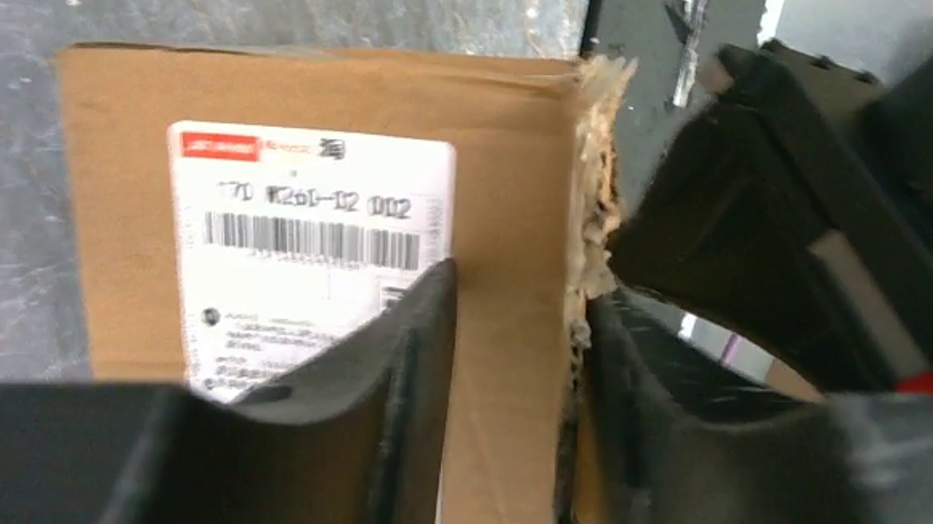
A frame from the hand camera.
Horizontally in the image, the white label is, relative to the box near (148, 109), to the right.
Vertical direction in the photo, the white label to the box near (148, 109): up.
